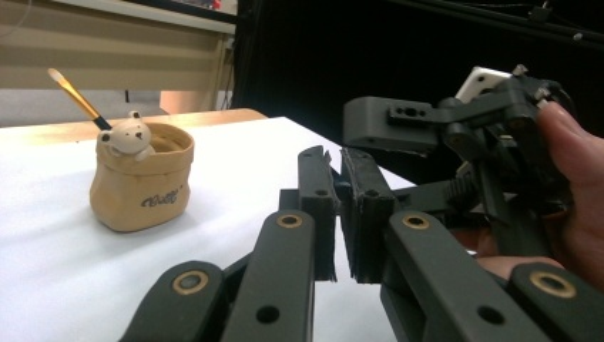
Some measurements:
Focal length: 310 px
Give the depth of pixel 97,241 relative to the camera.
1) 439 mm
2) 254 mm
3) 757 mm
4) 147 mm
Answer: 2) 254 mm
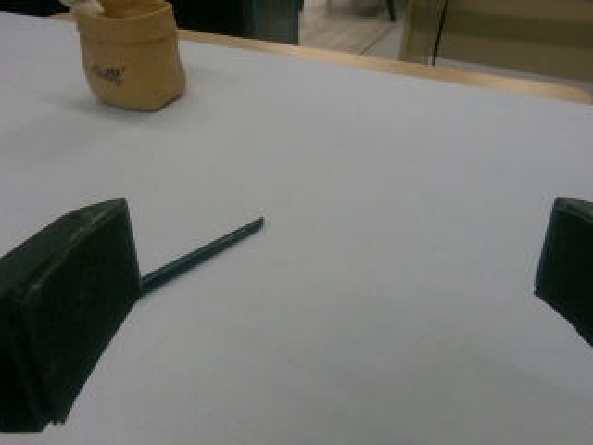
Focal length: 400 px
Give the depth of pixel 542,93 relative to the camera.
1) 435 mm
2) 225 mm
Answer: 1) 435 mm
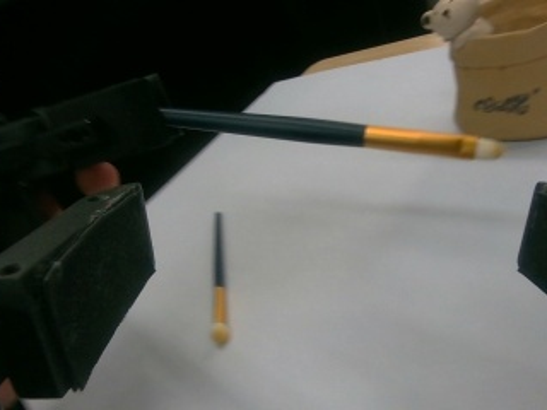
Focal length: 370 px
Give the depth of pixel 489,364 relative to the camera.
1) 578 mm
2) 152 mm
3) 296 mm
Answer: 2) 152 mm
